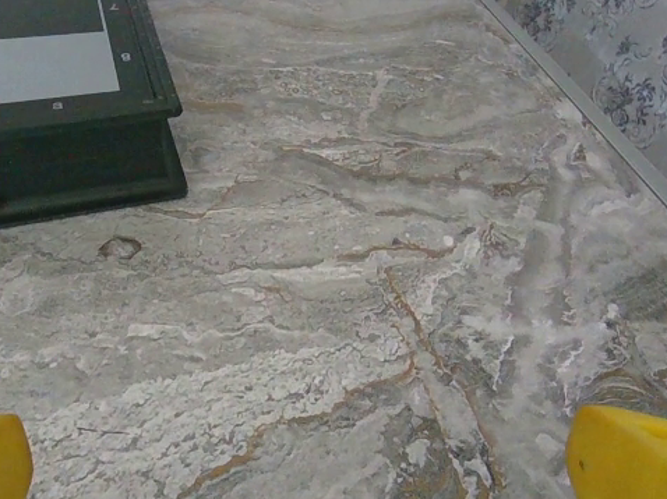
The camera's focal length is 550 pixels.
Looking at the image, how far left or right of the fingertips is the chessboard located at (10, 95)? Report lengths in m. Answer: Close to 0.096 m to the left.
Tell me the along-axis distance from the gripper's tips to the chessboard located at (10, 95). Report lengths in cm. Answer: Close to 11.6 cm.
